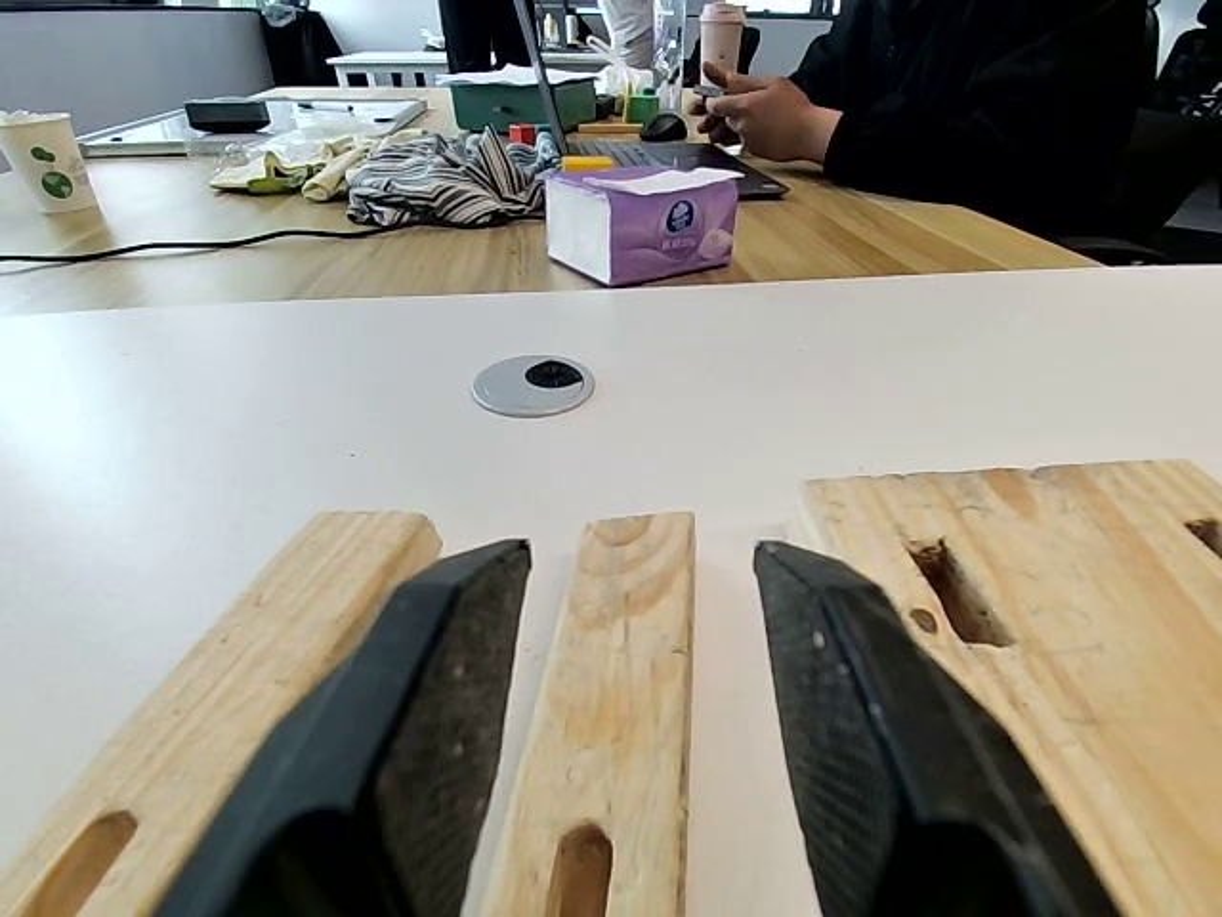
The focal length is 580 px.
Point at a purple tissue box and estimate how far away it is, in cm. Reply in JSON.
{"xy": [621, 224], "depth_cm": 42.3}
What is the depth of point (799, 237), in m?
0.55
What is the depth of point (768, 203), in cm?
65.6
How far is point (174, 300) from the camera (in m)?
0.40
